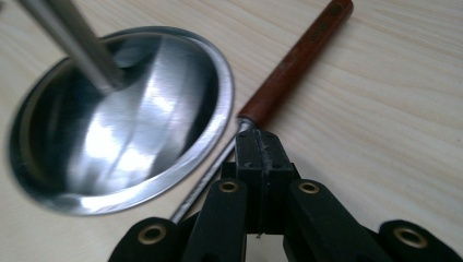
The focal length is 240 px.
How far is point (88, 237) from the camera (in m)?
0.119
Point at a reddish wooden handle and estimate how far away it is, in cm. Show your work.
Pixel: (261, 107)
Endpoints: (287, 53), (306, 68)
Size in pixels = √((306 − 287)² + (68 − 53)²) = 24 px
True size ≈ 1.5 cm
Distance = focal length × true size ÷ size in pixels = 240 × 1.5 ÷ 24 = 15.0 cm
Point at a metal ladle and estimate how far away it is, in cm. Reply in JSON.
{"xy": [119, 126], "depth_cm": 14.5}
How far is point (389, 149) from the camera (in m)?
0.126
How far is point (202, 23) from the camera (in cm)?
19.6
